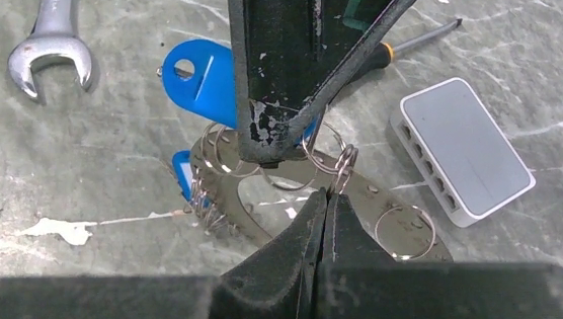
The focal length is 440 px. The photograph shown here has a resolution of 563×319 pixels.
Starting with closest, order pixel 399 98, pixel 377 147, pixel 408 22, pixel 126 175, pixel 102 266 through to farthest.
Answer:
pixel 102 266
pixel 126 175
pixel 377 147
pixel 399 98
pixel 408 22

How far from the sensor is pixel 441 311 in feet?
0.101

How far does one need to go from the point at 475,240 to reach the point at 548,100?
16.4 cm

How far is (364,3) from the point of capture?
126mm

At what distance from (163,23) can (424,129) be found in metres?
0.208

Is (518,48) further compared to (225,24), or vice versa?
(518,48)

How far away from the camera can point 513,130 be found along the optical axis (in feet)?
1.141

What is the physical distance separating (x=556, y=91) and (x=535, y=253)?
0.163 metres

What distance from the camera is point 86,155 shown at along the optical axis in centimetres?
29.1

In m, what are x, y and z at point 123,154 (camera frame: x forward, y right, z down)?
(0.295, -0.098, -0.003)

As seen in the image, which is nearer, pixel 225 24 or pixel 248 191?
pixel 248 191

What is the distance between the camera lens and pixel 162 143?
0.987ft

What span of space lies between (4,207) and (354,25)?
238 mm

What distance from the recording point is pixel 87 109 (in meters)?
0.304

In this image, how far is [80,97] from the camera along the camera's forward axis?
30.6 centimetres

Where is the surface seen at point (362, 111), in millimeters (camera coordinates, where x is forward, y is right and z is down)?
(333, 62, -37)

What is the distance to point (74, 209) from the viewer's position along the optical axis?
277 mm
